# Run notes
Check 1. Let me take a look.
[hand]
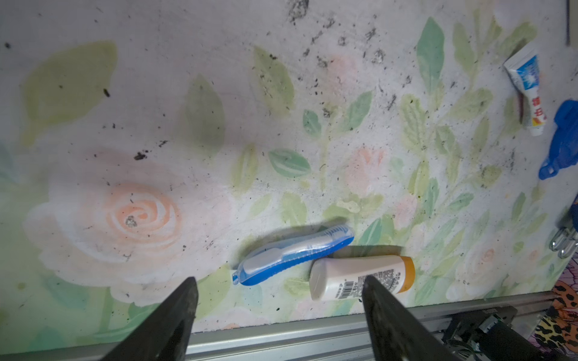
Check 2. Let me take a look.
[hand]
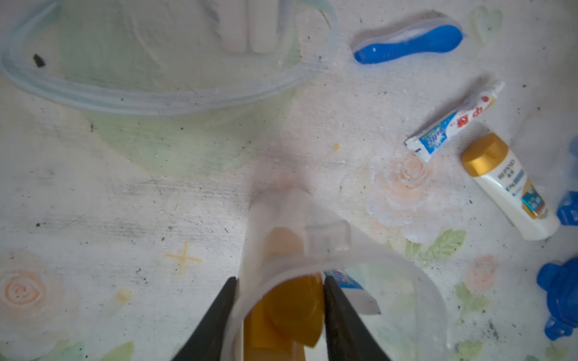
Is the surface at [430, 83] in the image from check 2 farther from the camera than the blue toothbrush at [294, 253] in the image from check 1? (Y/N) Y
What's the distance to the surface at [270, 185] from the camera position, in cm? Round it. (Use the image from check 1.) 16cm
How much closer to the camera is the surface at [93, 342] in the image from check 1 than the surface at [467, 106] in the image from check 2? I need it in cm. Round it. 5cm
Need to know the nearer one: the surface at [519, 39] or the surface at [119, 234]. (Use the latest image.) The surface at [119, 234]
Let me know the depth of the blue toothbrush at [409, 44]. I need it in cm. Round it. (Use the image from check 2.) 19cm
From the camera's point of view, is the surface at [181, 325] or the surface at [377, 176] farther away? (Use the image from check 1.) The surface at [377, 176]
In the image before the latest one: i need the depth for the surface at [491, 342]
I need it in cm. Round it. 34cm
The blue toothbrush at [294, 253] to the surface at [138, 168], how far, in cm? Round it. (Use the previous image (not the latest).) 12cm
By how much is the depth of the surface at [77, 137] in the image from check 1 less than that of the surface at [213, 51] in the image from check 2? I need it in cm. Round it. 7cm
